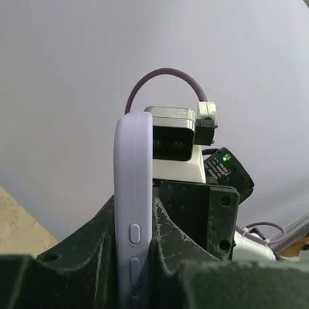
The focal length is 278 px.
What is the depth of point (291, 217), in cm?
79.2
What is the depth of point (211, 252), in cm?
19.4
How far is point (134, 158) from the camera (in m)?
0.086
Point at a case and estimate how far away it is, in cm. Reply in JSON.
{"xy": [133, 181], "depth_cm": 8.6}
